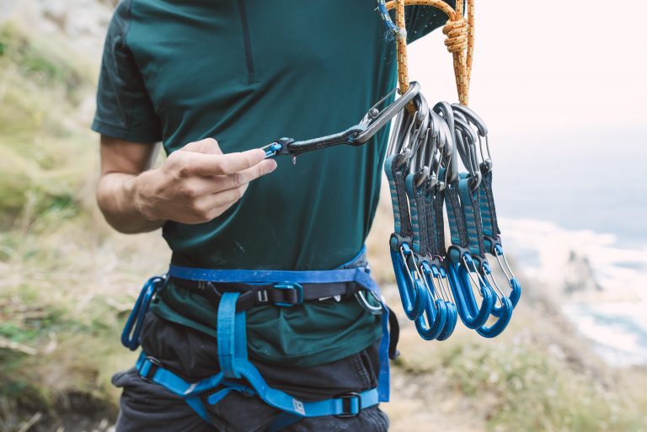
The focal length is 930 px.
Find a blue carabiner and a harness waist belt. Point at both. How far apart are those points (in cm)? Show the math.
Blue carabiner: at (467, 290), depth ≈ 111.4 cm
Harness waist belt: at (269, 291), depth ≈ 126.3 cm
Offset in the image plane ≈ 24.6 cm
Depth offset = 126.3 − 111.4 = 14.9 cm
Distance = √(offset in the image plane² + depth offset²) = √(24.6² + 14.9²) = 28.8 cm
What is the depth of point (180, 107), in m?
1.280
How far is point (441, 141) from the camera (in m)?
1.078
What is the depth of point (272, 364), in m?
1.268
